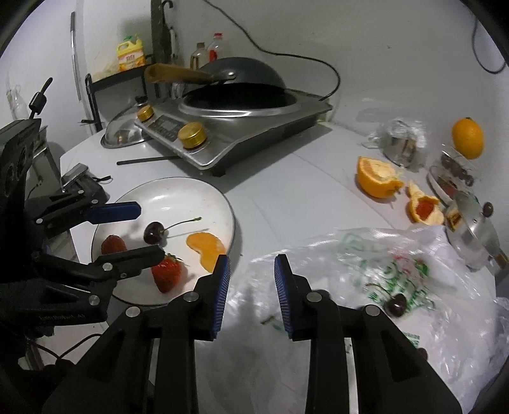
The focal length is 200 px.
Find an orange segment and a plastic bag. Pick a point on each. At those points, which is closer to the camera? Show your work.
Orange segment: pixel (204, 243), depth: about 19.8 cm
Plastic bag: pixel (251, 370), depth: about 13.1 cm
Compare the depths: 13.1 < 19.8
Closer to the camera: plastic bag
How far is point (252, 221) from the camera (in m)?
0.257
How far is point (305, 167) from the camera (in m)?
0.351
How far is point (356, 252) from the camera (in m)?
0.180
